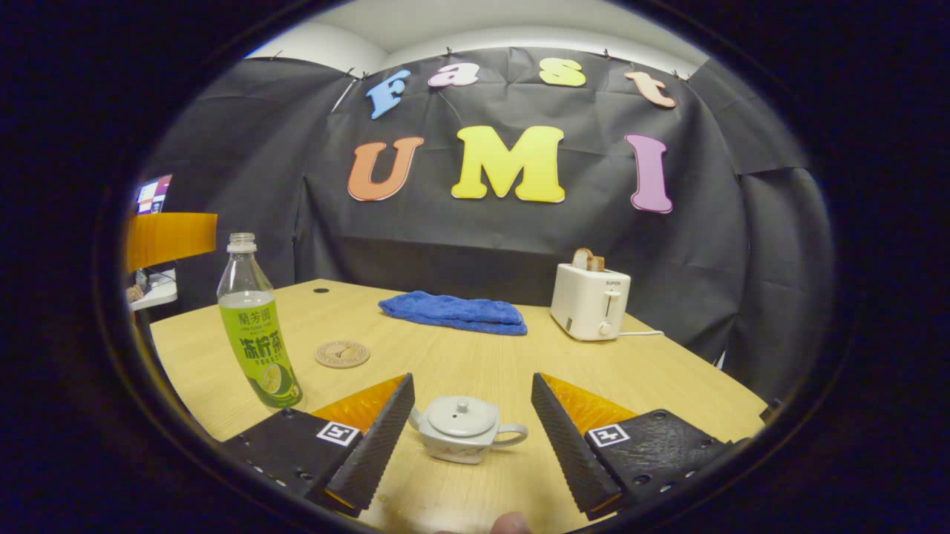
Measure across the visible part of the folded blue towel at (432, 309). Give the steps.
Real size ~ 34.8 cm
Edges: (378, 302), (524, 321)
Apparent size = sqrt((524 - 378)**2 + (321 - 302)**2) = 147 px
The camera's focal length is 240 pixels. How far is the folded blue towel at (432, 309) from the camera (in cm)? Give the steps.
Depth = focal length * real size / apparent size = 240 * 34.8 / 147 = 56.8 cm
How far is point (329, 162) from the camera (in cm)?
79.7
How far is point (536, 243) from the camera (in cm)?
67.2
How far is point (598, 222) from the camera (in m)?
0.62
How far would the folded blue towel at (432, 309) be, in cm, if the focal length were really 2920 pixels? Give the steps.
Depth = focal length * real size / apparent size = 2920 * 34.8 / 147 = 691.3 cm
